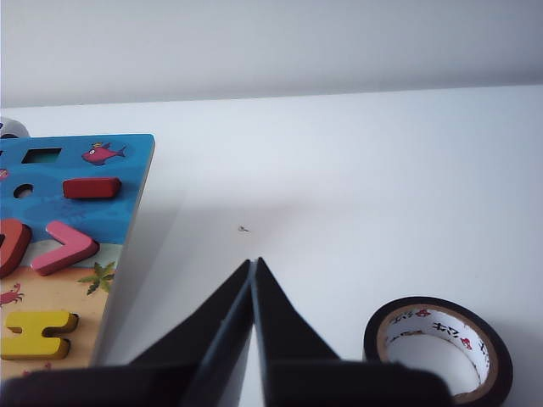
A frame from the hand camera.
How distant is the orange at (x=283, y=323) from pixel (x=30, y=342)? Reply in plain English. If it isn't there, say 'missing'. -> missing
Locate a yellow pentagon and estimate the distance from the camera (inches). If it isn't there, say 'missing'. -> missing
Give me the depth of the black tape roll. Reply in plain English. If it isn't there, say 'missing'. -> In this image, the depth of the black tape roll is roughly 8 inches.
